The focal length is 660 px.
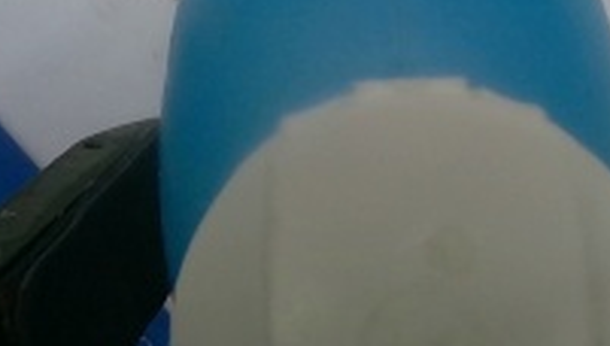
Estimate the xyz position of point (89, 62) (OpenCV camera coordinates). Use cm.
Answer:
(-7.3, -3.9, 23.6)

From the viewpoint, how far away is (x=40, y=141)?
0.242 metres

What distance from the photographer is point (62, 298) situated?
7.4cm

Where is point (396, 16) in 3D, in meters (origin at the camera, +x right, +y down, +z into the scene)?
(0.007, -0.012, 0.051)

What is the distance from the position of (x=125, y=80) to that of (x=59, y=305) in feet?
0.565

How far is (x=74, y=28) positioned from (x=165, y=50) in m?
0.032

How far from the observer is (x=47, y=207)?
7.7 cm

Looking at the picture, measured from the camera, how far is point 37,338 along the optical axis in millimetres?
70

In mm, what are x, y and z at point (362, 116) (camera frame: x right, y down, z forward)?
(4, -4, 44)

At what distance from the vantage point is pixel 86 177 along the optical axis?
8.4 centimetres

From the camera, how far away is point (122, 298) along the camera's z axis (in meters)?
0.087

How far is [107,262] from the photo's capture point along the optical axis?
83 millimetres

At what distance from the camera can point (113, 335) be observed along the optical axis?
0.280 feet

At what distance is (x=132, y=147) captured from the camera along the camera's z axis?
91mm
